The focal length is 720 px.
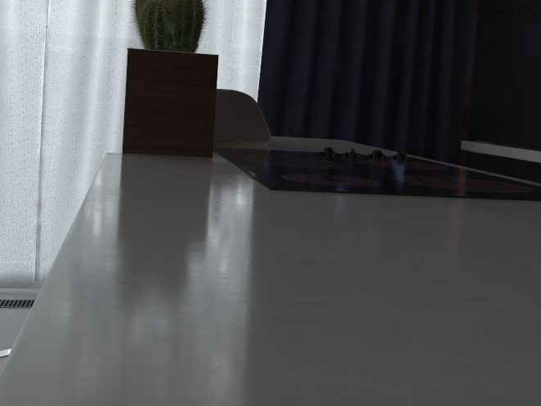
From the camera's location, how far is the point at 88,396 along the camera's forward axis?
0.93ft

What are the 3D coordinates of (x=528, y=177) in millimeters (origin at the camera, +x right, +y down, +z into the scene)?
(992, -98, 2782)

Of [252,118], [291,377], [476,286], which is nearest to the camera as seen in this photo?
[291,377]

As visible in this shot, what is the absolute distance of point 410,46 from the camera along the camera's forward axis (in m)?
3.20

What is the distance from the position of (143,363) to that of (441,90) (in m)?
3.16

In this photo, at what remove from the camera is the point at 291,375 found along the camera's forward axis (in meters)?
0.32

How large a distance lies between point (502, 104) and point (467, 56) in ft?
1.41

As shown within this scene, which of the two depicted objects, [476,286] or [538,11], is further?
[538,11]

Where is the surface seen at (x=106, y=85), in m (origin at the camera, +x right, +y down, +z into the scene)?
(-0.70, -0.50, 3.05)

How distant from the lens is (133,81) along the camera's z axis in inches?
54.4

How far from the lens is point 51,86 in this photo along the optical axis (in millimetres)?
3028

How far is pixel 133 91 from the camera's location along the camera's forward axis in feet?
4.54

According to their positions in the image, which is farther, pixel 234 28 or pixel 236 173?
pixel 234 28

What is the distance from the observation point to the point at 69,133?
10.0 ft

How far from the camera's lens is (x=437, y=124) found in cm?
334

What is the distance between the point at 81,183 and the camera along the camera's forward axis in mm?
3123

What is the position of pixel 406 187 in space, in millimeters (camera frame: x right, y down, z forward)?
(202, -23, 1074)

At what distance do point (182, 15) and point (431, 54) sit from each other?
199 centimetres

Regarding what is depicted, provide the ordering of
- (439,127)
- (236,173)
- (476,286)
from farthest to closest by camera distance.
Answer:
1. (439,127)
2. (236,173)
3. (476,286)

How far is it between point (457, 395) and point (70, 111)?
116 inches

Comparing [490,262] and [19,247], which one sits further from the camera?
[19,247]

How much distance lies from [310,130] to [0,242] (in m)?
1.41

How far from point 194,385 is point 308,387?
0.05 m
